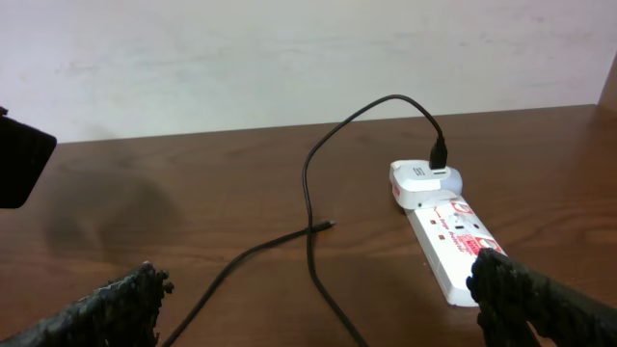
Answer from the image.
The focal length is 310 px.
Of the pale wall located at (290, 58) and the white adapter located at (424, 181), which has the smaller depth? The white adapter
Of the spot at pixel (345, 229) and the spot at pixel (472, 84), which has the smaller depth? The spot at pixel (345, 229)
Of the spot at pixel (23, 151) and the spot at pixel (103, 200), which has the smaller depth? The spot at pixel (23, 151)
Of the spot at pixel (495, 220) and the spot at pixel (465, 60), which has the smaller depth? The spot at pixel (495, 220)
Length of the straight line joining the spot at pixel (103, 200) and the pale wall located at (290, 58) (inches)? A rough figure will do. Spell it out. Fifteen inches
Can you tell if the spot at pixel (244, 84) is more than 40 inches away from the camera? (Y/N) N
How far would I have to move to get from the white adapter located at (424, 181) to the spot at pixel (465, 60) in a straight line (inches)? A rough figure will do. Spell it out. Fourteen inches
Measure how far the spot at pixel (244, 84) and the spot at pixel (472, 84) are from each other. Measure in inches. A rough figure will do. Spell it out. Seventeen inches
